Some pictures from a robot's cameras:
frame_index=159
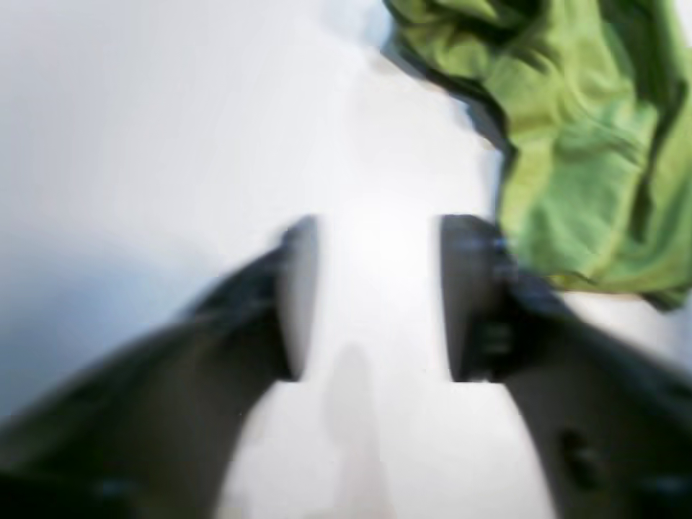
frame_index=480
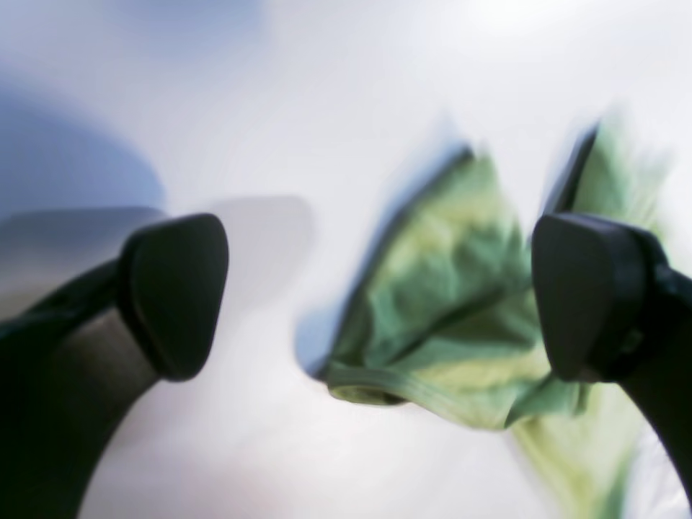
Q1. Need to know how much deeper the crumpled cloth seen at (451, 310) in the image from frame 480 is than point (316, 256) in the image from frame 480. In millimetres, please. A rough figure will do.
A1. approximately 49 mm

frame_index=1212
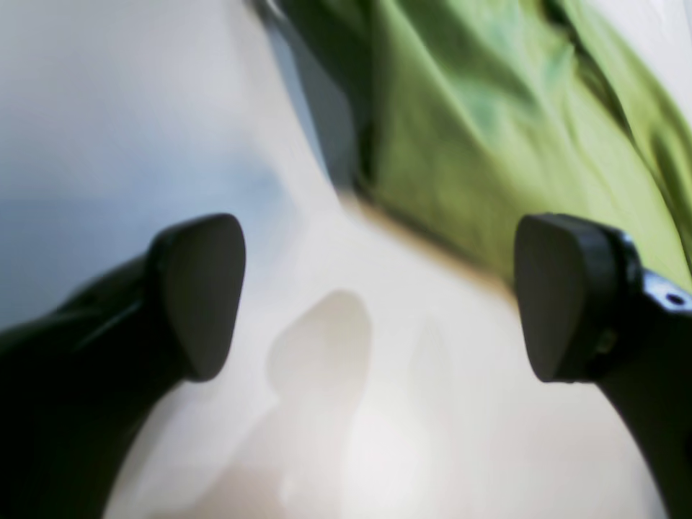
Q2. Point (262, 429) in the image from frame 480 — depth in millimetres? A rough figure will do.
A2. approximately 165 mm

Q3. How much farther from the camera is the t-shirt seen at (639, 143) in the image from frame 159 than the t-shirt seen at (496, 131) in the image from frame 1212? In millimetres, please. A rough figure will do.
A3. 66 mm

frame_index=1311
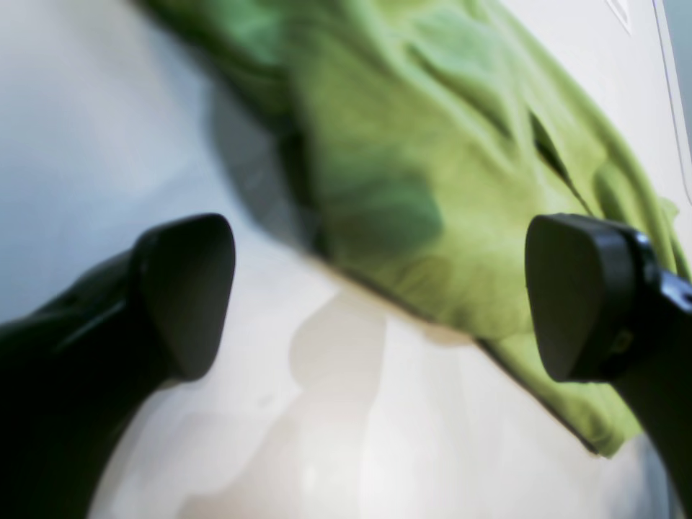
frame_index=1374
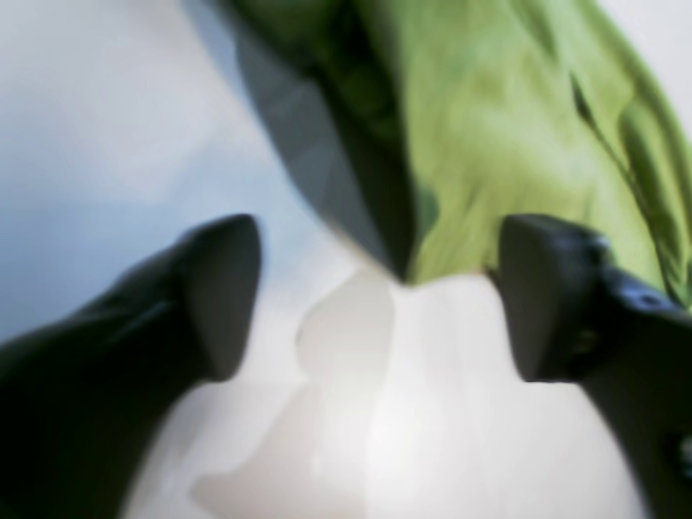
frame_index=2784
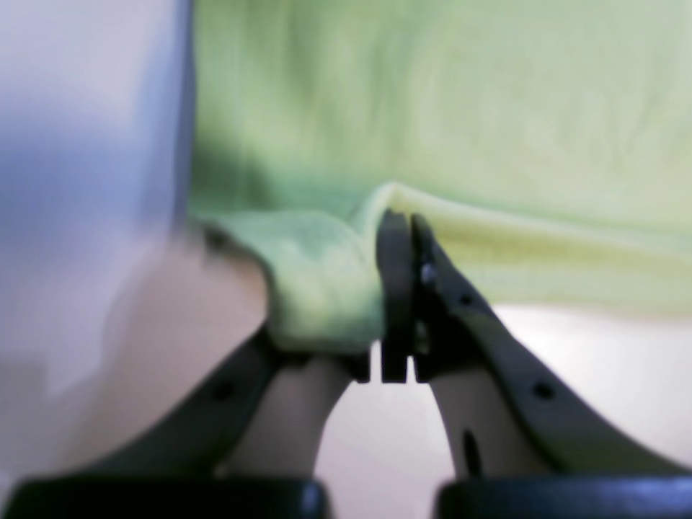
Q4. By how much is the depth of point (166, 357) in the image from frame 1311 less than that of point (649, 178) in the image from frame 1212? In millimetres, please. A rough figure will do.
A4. 275 mm

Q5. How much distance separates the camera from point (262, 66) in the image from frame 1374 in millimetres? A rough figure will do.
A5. approximately 131 mm

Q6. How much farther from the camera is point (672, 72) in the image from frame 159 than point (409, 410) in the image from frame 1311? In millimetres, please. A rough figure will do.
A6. 78 mm

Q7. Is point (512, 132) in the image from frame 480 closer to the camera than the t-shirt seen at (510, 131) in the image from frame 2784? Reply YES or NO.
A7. NO

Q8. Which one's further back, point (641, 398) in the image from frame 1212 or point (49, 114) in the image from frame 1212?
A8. point (49, 114) in the image from frame 1212

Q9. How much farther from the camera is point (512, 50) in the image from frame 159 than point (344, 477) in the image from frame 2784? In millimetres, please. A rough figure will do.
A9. 32 mm

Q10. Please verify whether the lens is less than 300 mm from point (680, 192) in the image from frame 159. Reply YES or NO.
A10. YES

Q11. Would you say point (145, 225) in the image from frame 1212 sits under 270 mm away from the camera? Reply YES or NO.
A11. YES

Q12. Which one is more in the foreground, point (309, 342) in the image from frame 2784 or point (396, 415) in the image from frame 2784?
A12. point (309, 342) in the image from frame 2784

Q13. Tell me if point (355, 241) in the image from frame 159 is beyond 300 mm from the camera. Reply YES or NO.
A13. NO

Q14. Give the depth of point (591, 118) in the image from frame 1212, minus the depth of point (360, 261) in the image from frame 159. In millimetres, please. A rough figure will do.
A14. 89 mm

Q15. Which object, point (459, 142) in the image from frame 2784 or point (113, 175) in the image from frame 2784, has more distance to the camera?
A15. point (459, 142) in the image from frame 2784

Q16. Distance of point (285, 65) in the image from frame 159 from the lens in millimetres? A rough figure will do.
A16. approximately 232 mm

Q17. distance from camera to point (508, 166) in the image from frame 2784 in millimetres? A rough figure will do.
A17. approximately 191 mm

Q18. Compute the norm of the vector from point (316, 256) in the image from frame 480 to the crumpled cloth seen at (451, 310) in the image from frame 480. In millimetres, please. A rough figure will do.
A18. approximately 91 mm

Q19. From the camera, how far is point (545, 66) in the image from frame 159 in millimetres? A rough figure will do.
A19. approximately 217 mm

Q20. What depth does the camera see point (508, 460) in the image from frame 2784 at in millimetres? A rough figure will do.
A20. approximately 60 mm

